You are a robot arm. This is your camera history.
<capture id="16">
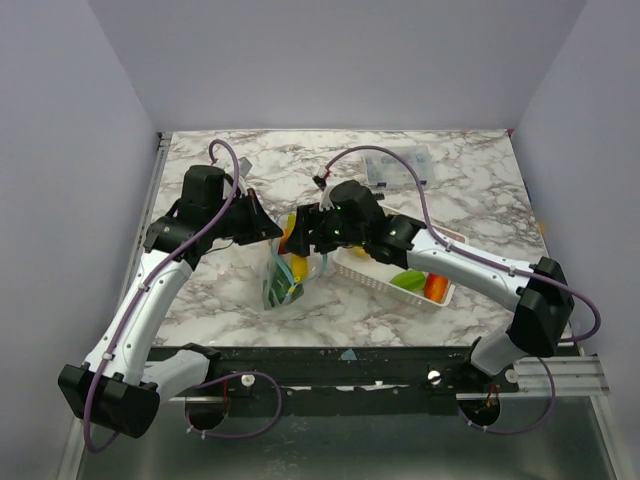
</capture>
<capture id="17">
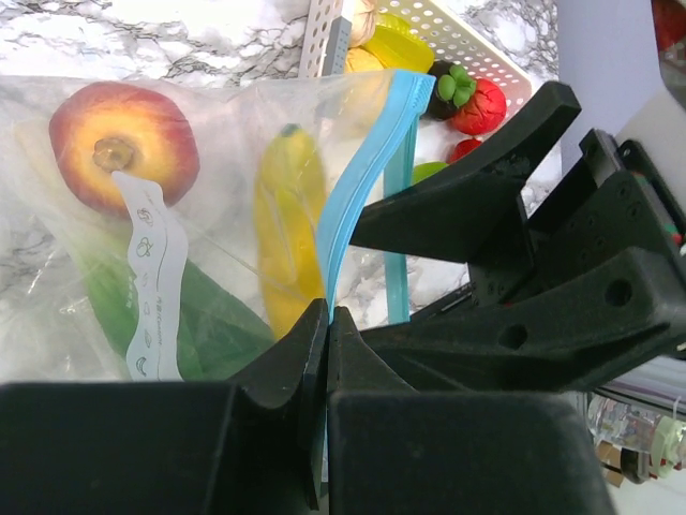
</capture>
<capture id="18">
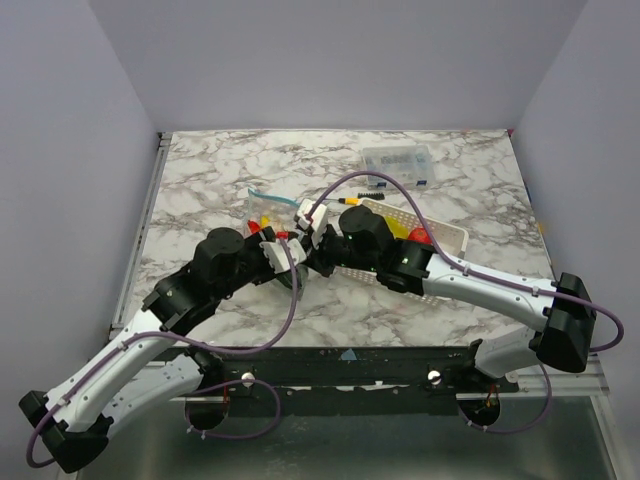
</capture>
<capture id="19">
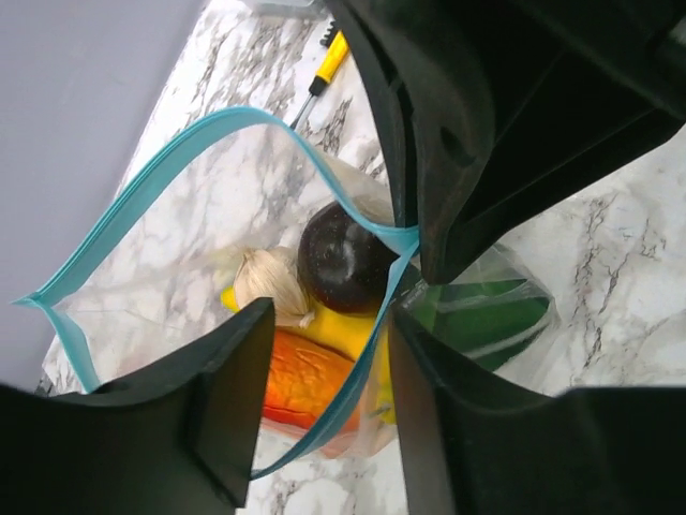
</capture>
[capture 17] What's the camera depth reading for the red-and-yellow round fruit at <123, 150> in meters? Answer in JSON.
{"estimate_m": 0.308}
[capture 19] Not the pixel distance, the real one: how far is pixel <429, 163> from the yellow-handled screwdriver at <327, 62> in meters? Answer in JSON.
{"estimate_m": 0.410}
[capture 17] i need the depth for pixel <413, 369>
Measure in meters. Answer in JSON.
{"estimate_m": 0.167}
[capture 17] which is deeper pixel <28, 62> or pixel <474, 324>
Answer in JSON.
{"estimate": "pixel <28, 62>"}
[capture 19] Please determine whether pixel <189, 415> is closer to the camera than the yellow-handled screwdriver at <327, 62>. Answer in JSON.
{"estimate": true}
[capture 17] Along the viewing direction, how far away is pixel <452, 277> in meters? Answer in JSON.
{"estimate_m": 0.587}
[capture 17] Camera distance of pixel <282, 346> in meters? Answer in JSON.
{"estimate_m": 0.101}
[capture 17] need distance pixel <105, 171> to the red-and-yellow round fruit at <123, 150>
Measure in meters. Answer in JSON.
{"estimate_m": 0.020}
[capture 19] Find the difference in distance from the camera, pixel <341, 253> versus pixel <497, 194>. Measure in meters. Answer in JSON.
{"estimate_m": 0.097}
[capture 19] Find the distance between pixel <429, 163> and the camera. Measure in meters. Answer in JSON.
{"estimate_m": 0.092}
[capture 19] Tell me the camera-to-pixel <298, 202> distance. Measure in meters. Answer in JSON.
{"estimate_m": 0.459}
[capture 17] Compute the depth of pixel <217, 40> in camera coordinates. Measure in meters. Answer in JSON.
{"estimate_m": 0.346}
